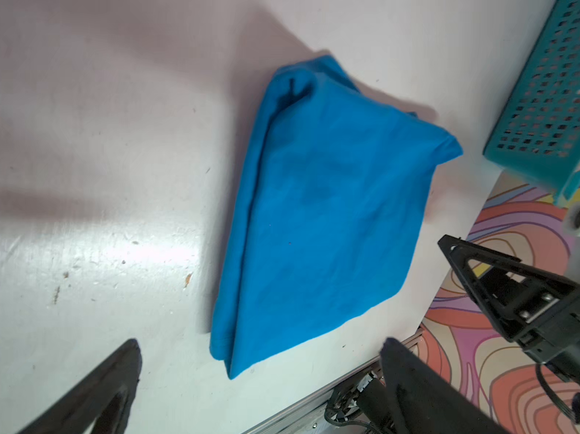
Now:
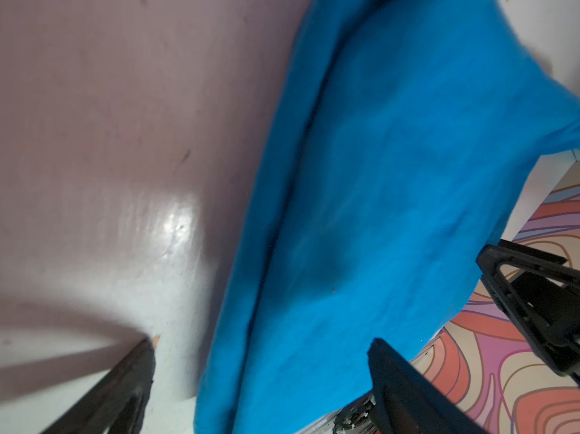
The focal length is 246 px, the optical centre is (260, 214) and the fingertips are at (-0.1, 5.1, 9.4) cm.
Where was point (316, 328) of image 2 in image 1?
[282, 274]
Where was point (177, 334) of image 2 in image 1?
[200, 277]
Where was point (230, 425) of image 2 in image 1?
[233, 338]
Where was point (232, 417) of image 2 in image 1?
[233, 332]
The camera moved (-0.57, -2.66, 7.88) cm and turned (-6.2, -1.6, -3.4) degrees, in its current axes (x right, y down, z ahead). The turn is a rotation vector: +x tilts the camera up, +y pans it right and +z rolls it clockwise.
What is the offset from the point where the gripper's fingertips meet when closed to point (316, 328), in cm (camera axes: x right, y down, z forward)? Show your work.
Same point in image 1: (282, 274)
Lens distortion: small
Corrected for the turn = (282, 274) rotated by (6.2, 1.6, 3.4) degrees = (286, 248)
Disparity in y = 248 − 328 = -80 px
Pixels from centre = 248 − 214 = 34 px
Depth = (focal length × move down − pixels from centre × move ahead) / disparity = (246 × (-2.66) − 34 × 7.88) / (-80) = (-654.36 − 267.92) / (-80) = -922.28 / (-80) = 11.5 cm
Right of the camera ≈ 2.6 cm
Down from the camera ≈ 5.0 cm
From the fingertips = (right, down, depth) − fingertips = (2.6, 5.0, 11.5) − (-0.1, 5.1, 9.4) = (2.7, -0.1, 2.1) cm
Would the fingertips close on that exact spot? no
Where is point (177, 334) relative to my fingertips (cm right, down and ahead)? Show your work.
Same point in image 1: (200, 277)
Lens distortion: small
Corrected for the turn = (200, 277) rotated by (6.2, 1.6, 3.4) degrees = (206, 246)
Disparity in y = 246 − 334 = -88 px
Pixels from centre = 246 − 214 = 32 px
Depth = (focal length × move down − pixels from centre × move ahead) / disparity = (246 × (-2.66) − 32 × 7.88) / (-88) = (-654.36 − 252.16) / (-88) = -906.52 / (-88) = 10.3 cm
Right of the camera ≈ -3.5 cm
Down from the camera ≈ 4.7 cm
From the fingertips = (right, down, depth) − fingertips = (-3.5, 4.7, 10.3) − (-0.1, 5.1, 9.4) = (-3.4, -0.4, 0.9) cm
Would the fingertips close on that exact spot? maybe
